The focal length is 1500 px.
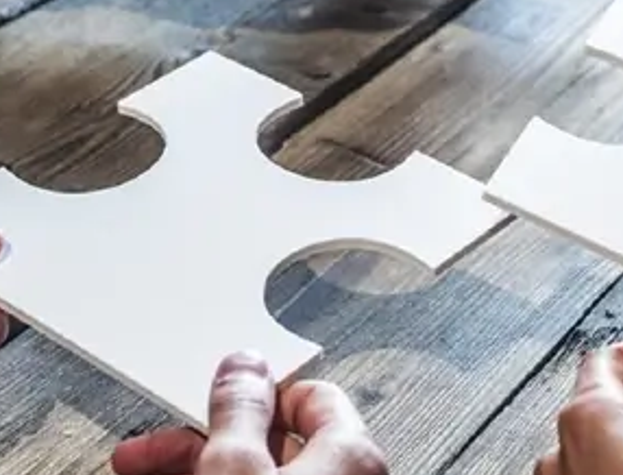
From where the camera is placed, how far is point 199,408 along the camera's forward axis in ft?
2.36

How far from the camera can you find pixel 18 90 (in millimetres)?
1025

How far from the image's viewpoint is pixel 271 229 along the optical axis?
2.68ft

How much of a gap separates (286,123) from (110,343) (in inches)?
10.8

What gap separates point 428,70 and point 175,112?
214mm

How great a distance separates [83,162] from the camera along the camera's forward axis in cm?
95

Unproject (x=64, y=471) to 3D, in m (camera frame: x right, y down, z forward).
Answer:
(-0.12, 0.11, 0.75)

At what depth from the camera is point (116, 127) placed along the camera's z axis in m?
0.98

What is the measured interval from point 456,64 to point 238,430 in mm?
447

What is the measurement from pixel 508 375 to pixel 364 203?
0.13 m

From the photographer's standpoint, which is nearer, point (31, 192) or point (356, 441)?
point (356, 441)

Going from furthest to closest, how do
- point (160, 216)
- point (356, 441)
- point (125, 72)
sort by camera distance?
point (125, 72), point (160, 216), point (356, 441)

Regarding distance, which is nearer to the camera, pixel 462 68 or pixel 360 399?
pixel 360 399

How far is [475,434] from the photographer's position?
0.76 metres

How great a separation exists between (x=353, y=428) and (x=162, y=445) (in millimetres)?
93

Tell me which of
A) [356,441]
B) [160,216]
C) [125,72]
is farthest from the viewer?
[125,72]

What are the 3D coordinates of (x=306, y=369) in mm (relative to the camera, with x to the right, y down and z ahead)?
(-3, 68, 779)

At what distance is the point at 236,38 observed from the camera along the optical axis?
1085mm

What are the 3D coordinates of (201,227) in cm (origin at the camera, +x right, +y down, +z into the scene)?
(-6, -1, 82)

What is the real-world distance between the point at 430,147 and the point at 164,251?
235mm

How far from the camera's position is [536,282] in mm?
852

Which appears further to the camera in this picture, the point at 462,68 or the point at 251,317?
the point at 462,68

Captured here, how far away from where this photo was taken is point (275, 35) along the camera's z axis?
109cm
